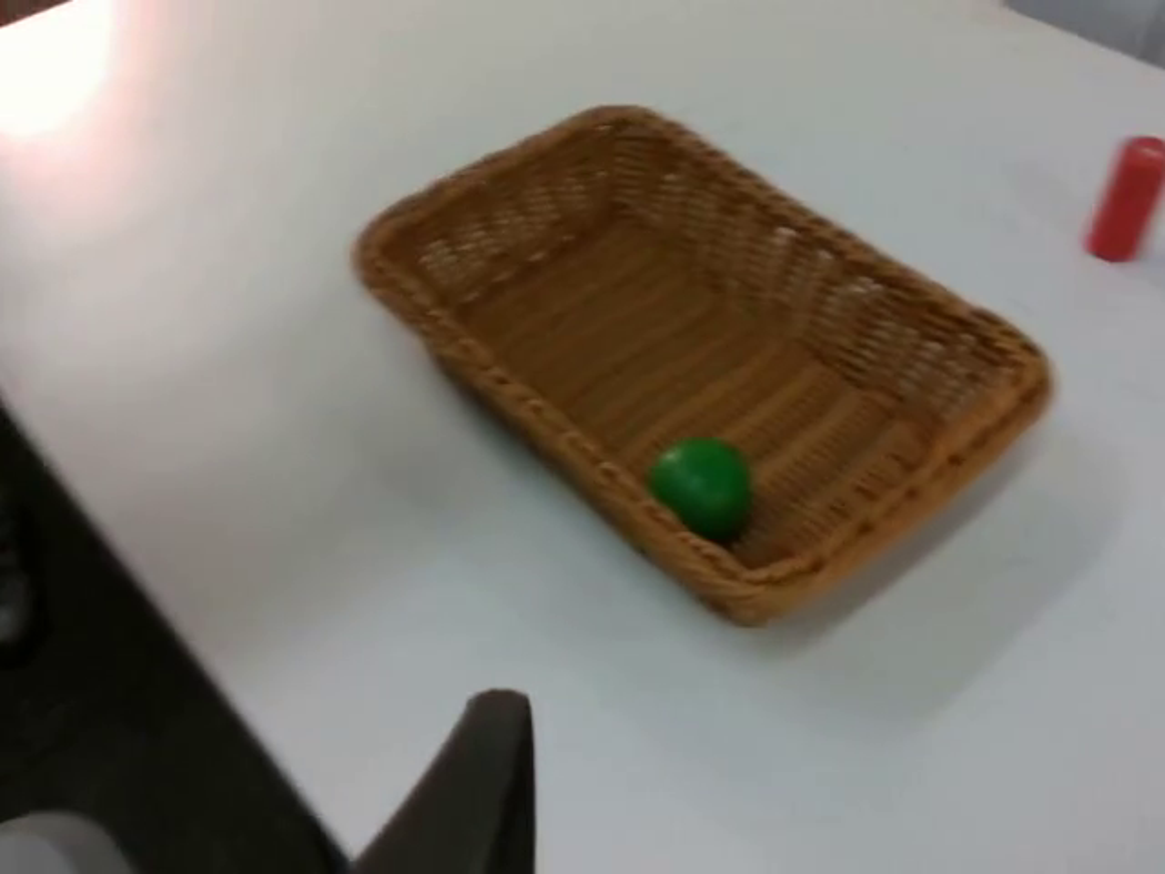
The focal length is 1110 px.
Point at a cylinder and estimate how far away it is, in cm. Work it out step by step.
Position in the image: (1127, 199)
Edge pixels: (1106, 261), (1153, 137)
Size in the image = sqrt((1153 - 1106)^2 + (261 - 137)^2) = 133 px
Physical size ≈ 6.6 cm
Depth = focal length * physical size / size in the image = 1110 * 6.6 / 133 = 55.1 cm
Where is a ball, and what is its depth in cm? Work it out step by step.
Position in the image: (699, 485)
Edge pixels: (669, 448), (747, 521)
Size in the image = sqrt((747 - 669)^2 + (521 - 448)^2) = 107 px
Physical size ≈ 4.3 cm
Depth = focal length * physical size / size in the image = 1110 * 4.3 / 107 = 44.6 cm
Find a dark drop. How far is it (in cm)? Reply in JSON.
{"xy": [108, 729], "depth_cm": 123.3}
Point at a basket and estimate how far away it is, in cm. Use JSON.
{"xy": [375, 257], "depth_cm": 52.4}
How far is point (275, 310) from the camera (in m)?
0.592
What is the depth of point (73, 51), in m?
0.789
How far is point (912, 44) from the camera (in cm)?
74.6
